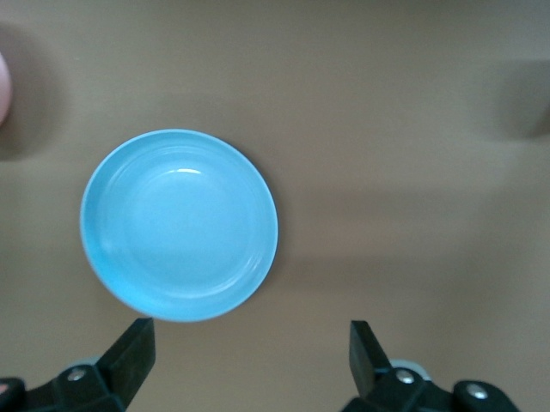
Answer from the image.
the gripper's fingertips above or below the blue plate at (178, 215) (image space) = below
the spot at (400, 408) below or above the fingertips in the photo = below
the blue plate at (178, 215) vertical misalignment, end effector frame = 2.9 cm up
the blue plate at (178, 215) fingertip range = 22.0 cm
